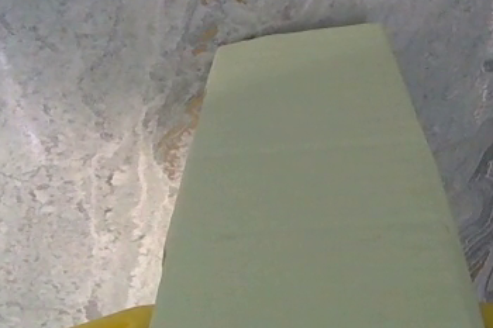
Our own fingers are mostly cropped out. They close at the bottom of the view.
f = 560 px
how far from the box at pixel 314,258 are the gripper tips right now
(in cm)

2.7 centimeters

